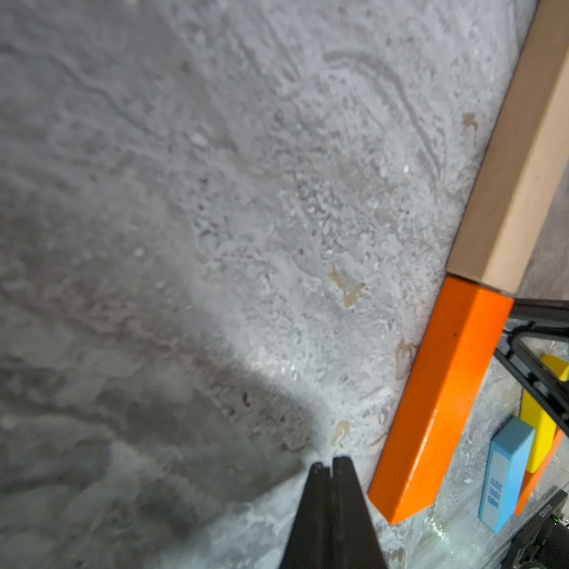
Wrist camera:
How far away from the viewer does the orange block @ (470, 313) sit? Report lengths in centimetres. 10.6 centimetres
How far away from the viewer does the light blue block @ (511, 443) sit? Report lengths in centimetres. 19.9 centimetres
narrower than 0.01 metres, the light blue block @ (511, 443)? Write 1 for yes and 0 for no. 0
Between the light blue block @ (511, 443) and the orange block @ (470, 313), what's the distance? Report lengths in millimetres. 141 millimetres
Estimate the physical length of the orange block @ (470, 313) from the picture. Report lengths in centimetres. 8.8 centimetres
